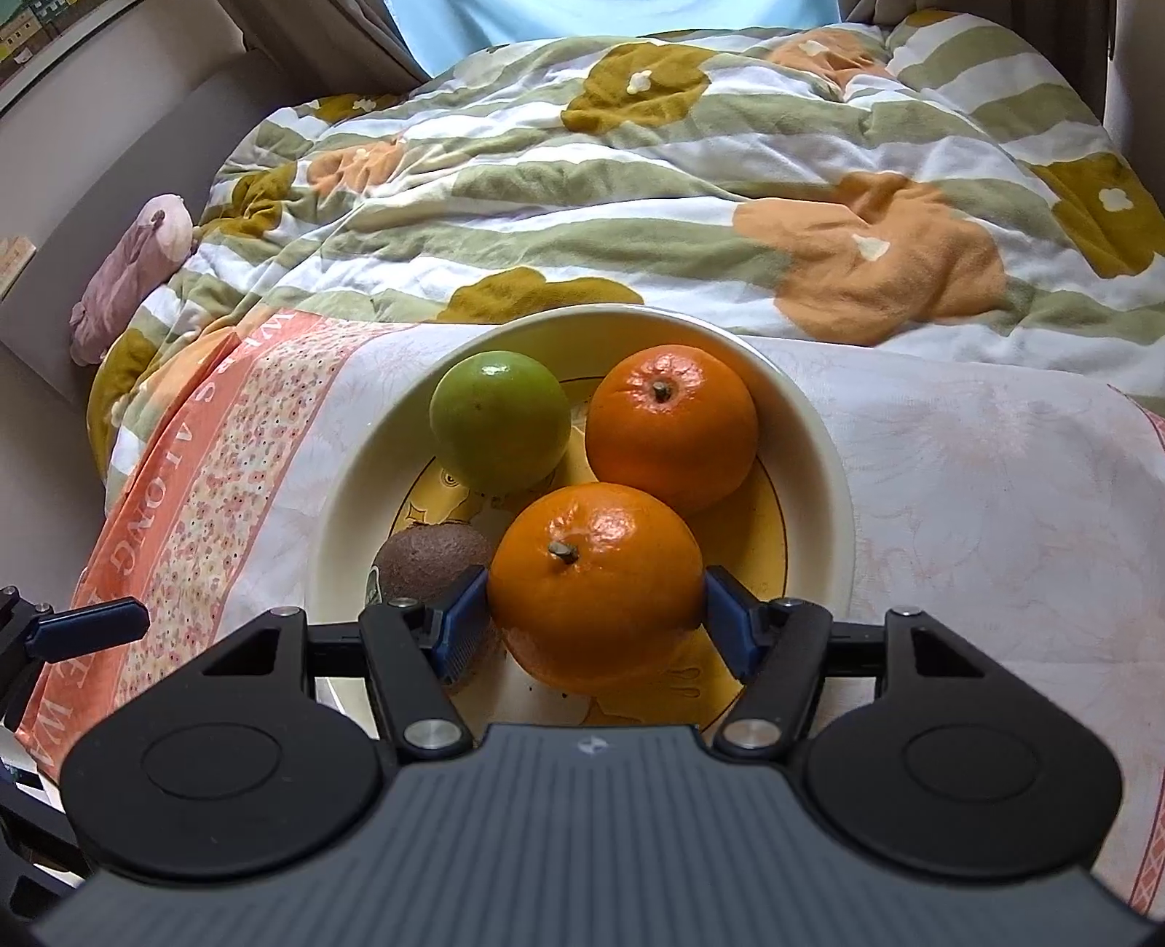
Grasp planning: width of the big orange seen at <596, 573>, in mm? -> Approximately 53 millimetres.
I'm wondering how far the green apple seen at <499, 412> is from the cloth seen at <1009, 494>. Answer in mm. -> Approximately 194 millimetres.
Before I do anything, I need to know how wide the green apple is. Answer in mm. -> Approximately 51 millimetres.
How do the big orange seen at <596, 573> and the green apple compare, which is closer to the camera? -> The big orange.
